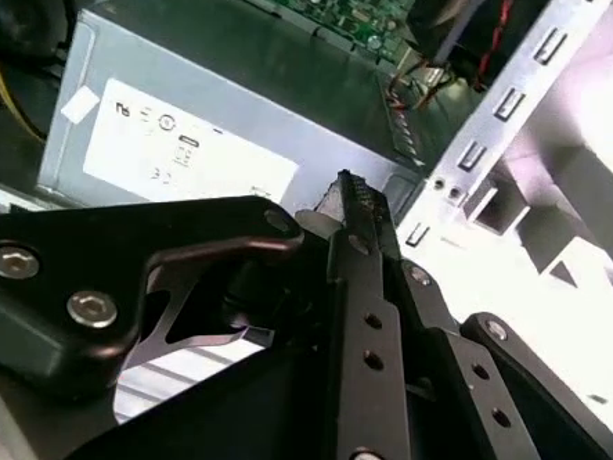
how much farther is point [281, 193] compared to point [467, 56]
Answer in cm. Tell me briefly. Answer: With point [467, 56] set to zero depth, point [281, 193] sits at 3.1 cm.
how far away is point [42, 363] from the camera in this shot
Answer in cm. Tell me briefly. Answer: Measured from the camera, point [42, 363] is 7.1 cm away.
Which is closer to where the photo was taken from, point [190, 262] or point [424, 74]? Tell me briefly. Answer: In the depth comparison of point [190, 262] and point [424, 74], the closer one is point [190, 262].
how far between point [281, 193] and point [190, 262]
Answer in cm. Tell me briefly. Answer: The straight-line distance between point [281, 193] and point [190, 262] is 13.1 cm.
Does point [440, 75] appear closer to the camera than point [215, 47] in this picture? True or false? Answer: false
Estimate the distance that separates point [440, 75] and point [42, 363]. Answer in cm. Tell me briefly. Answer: Point [42, 363] lies at a distance from point [440, 75] of about 24.5 cm.
